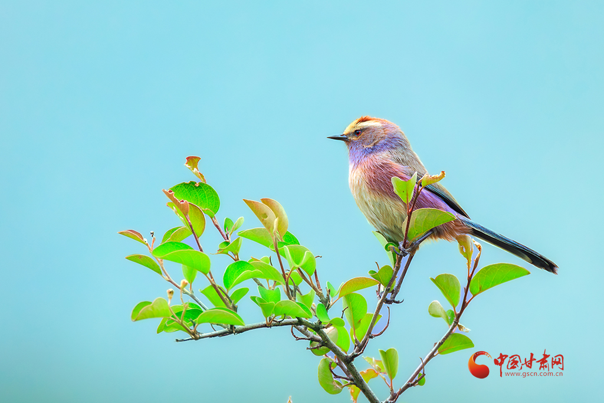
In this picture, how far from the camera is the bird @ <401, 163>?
10.9 inches.
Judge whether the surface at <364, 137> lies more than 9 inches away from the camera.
Yes.
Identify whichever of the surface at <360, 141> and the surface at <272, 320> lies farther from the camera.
The surface at <360, 141>.
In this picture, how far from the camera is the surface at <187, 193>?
8.0 inches.
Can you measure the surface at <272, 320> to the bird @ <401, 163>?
4.5 inches.
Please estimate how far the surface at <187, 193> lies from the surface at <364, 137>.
4.5 inches.
